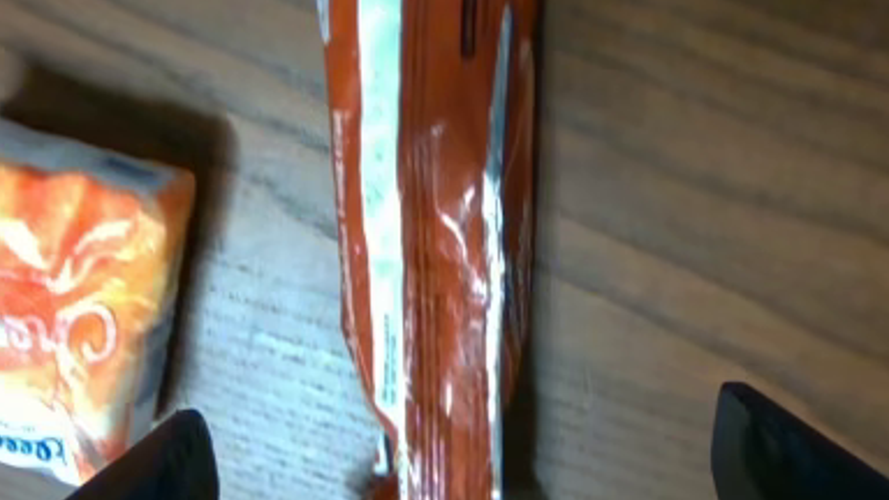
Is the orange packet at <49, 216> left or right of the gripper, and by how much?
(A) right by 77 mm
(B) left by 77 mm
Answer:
B
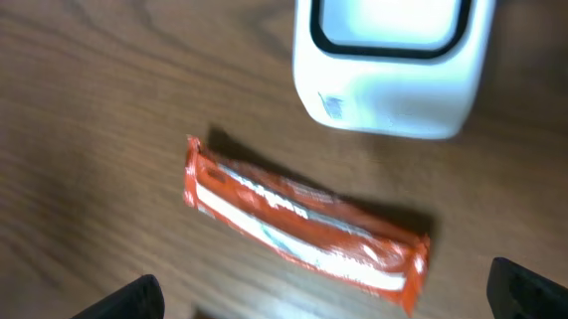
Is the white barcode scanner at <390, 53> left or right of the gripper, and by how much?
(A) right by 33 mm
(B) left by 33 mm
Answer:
A
